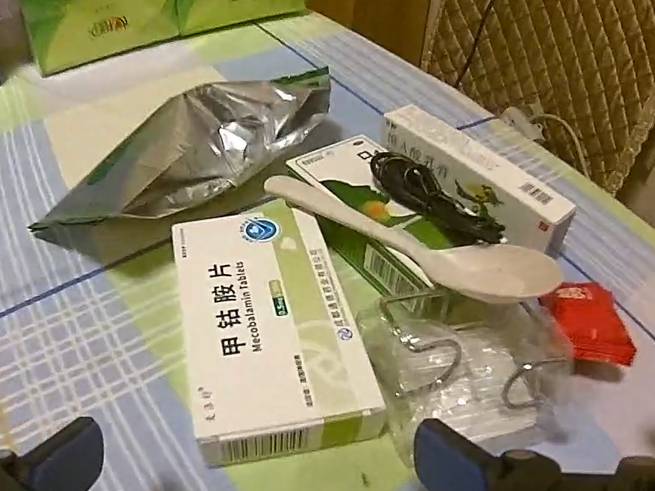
If you stood in front of the camera facing into its lens, which hand would be on the side of the silver foil pouch: left or right? right
Would turning the camera right swing it away from or toward the silver foil pouch? away from
